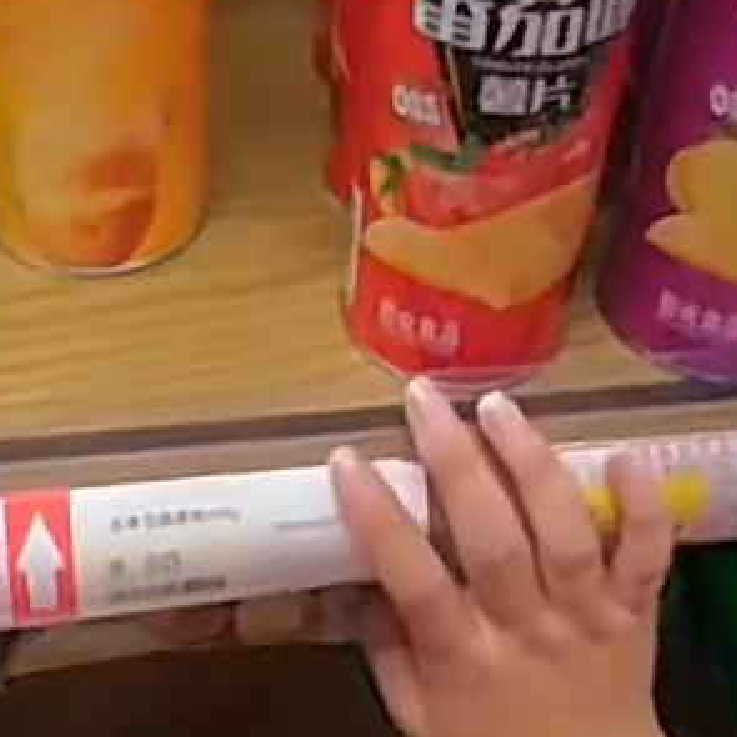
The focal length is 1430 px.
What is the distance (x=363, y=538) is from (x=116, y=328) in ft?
0.32

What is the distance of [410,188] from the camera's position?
1.182 feet

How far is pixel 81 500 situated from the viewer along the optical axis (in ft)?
1.24

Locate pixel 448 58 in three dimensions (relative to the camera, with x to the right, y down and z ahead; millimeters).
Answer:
(19, -72, 329)

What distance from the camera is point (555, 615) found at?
1.346ft

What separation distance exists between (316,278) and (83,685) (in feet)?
1.40

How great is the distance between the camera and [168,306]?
42.6cm

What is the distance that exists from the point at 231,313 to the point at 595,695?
0.500 ft

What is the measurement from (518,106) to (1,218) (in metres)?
0.17

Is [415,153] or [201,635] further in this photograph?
[201,635]

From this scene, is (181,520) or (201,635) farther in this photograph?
(201,635)

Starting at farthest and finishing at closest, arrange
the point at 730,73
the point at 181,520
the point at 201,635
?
the point at 201,635 → the point at 181,520 → the point at 730,73

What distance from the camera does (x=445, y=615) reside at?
39.8 cm

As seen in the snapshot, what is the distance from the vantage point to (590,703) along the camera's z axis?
424 mm

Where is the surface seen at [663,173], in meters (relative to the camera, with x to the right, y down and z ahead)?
(0.080, -0.053, 0.384)

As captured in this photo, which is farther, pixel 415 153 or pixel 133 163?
pixel 133 163

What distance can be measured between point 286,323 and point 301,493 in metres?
0.06

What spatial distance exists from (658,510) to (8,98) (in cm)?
21.3

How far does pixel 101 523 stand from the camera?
0.38 m

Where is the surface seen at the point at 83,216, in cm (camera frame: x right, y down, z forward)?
(-8.3, -4.4, 41.3)

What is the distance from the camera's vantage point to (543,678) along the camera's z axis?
1.373 ft

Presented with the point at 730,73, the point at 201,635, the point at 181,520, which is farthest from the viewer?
the point at 201,635

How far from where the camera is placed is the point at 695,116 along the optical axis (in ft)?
1.19
